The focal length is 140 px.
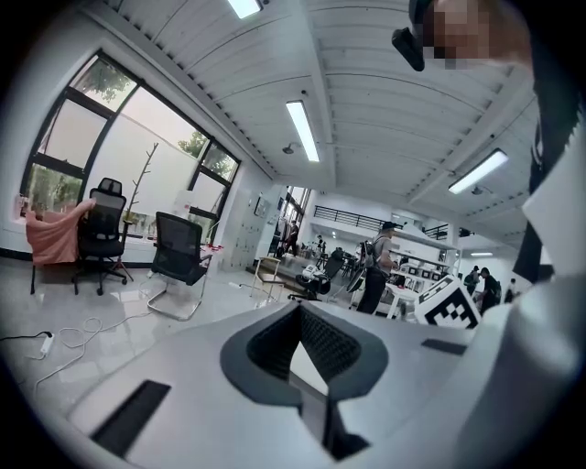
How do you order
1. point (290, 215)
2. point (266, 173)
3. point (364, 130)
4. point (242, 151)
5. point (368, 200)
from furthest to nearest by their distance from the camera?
point (290, 215) → point (266, 173) → point (368, 200) → point (242, 151) → point (364, 130)

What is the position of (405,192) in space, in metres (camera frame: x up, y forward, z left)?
(1.017, 2.801, -2.711)

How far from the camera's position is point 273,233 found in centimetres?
416.4

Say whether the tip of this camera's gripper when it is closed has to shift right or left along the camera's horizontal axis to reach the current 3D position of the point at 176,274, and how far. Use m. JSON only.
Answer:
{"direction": "left", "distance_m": 1.101}

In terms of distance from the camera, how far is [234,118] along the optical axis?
205.4cm

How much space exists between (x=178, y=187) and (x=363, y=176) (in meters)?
3.87

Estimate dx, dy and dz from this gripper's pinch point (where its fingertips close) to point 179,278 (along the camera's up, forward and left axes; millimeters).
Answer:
(-351, 920, 1063)

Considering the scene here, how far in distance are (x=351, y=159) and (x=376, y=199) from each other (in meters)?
1.32

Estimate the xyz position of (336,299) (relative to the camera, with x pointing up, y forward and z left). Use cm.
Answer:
(-147.3, 285.5, -93.3)

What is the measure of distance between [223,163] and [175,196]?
1.33m

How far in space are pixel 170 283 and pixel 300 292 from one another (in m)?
2.21

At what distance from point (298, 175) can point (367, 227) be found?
103.64 inches

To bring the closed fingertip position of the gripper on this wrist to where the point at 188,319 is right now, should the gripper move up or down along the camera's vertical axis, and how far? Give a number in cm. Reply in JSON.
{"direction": "down", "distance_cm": 81.5}

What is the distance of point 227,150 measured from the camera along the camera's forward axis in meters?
2.69

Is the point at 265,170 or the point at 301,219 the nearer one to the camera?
the point at 265,170

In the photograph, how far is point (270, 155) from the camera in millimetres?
3154

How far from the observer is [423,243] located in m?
2.74

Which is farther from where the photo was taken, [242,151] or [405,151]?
[242,151]

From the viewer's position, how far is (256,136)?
8.225 ft

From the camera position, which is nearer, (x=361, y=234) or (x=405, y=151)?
(x=405, y=151)

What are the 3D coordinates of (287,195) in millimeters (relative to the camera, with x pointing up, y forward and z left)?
(1270, 4446, 220)

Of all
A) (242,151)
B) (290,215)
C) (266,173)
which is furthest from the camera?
(290,215)

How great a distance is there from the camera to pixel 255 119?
2.02 m

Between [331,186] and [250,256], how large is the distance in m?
2.82

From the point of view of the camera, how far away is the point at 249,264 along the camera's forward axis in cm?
339.7

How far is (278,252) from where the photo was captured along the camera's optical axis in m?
4.53

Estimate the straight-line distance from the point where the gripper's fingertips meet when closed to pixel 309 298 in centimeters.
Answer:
256.8
